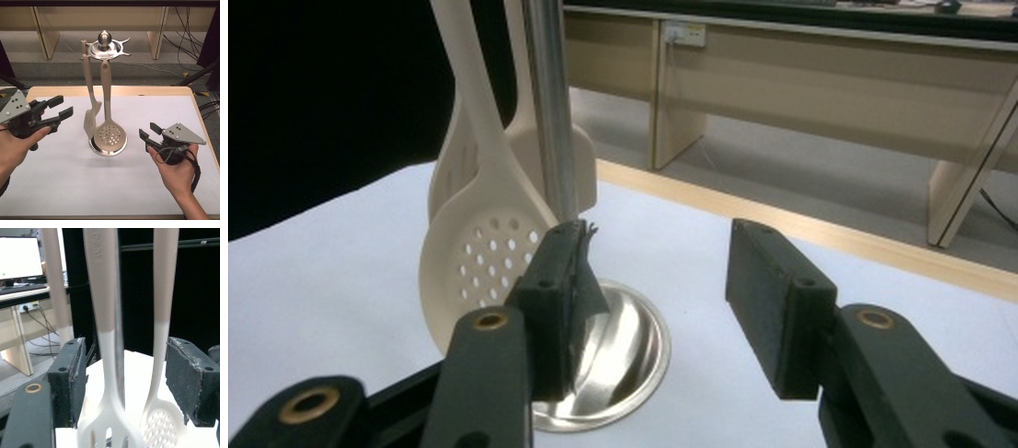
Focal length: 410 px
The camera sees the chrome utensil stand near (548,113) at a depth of 0.207 meters.
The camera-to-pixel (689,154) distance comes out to 1.965 meters.
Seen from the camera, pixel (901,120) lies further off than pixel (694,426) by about 1.003 meters.
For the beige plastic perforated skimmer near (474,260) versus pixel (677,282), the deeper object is pixel (677,282).
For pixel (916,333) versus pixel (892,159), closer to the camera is pixel (916,333).
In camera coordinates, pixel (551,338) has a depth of 0.076 meters.
